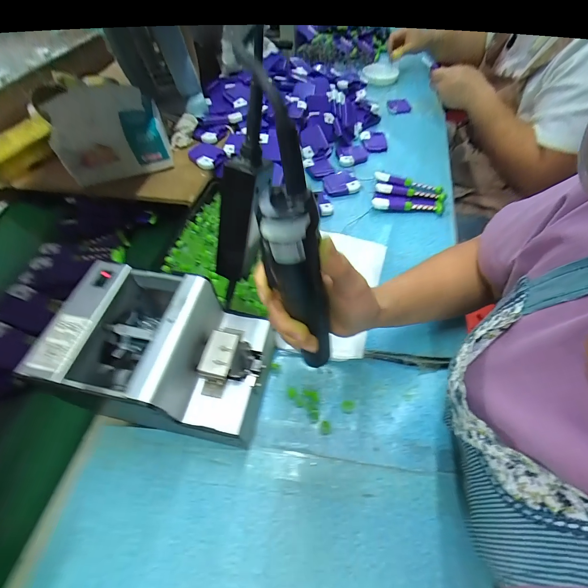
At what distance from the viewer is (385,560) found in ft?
0.955

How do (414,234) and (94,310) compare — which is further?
(414,234)

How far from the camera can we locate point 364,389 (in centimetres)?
38.1

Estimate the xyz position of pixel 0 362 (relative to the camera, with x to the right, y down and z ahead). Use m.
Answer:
(-0.373, 0.087, 0.394)

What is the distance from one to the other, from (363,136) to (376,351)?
0.547 meters

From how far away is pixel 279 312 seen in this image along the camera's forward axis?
0.256 m

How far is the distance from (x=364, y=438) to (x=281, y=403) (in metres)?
0.102

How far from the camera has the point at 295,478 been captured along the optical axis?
32.8 cm

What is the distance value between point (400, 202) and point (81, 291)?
0.499 metres

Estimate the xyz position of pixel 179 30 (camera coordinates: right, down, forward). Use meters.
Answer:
(-0.187, -0.430, 0.506)

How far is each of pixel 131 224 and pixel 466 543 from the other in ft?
2.092

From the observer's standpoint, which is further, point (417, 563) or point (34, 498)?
point (34, 498)

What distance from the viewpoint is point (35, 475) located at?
36.8cm

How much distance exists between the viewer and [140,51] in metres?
0.519

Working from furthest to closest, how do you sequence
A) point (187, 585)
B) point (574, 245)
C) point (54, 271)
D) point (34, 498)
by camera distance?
1. point (54, 271)
2. point (34, 498)
3. point (187, 585)
4. point (574, 245)

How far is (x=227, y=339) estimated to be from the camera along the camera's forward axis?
1.013ft

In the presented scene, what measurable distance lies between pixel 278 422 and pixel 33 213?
28.21 inches

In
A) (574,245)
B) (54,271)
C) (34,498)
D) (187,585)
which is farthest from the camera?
(54,271)

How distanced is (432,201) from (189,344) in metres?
0.483

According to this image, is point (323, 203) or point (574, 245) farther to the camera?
point (323, 203)

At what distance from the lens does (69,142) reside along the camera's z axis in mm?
490

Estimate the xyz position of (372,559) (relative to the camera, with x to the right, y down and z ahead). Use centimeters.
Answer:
(7.4, 25.0, 29.2)

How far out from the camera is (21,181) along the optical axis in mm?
597
